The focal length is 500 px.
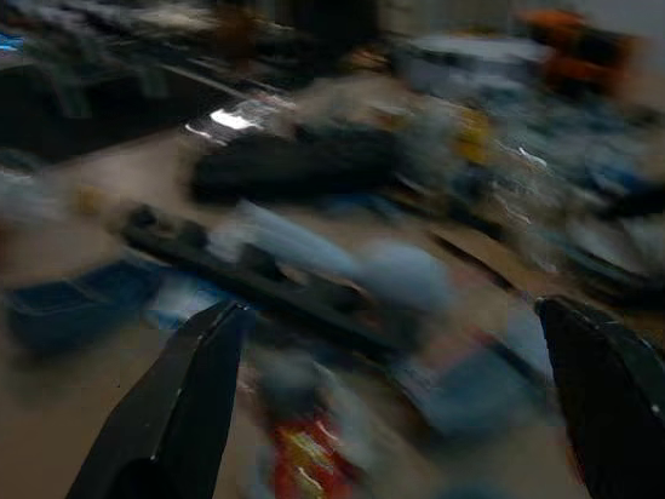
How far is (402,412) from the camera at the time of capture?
0.264 meters

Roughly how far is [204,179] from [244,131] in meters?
0.083

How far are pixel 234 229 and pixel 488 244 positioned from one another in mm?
190

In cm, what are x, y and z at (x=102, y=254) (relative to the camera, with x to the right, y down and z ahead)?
(-18.7, 0.4, 40.8)

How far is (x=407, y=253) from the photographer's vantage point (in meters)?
0.314

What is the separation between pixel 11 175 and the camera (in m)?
0.453

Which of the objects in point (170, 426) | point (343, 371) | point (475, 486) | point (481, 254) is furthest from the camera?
point (481, 254)

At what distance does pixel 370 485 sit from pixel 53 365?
0.210 metres

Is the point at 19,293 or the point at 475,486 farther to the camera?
the point at 19,293

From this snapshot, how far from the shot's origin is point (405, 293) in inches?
12.26

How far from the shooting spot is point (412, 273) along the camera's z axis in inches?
12.17

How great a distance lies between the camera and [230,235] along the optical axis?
0.348 m

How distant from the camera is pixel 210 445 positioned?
0.083m

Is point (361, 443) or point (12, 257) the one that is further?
point (12, 257)

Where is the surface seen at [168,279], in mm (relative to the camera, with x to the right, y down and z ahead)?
(-111, 20, 341)

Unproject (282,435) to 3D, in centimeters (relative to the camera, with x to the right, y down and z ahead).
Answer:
(-2.5, 9.5, 25.2)

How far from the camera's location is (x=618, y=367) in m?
0.076

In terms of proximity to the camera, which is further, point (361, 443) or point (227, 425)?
point (361, 443)

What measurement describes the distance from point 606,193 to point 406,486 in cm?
31.0

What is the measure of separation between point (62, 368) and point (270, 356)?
0.128 m

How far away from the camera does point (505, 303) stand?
0.320m

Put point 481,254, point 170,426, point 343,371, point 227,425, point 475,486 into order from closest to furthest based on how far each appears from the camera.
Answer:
1. point 170,426
2. point 227,425
3. point 475,486
4. point 343,371
5. point 481,254

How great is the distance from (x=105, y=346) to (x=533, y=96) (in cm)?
54.7
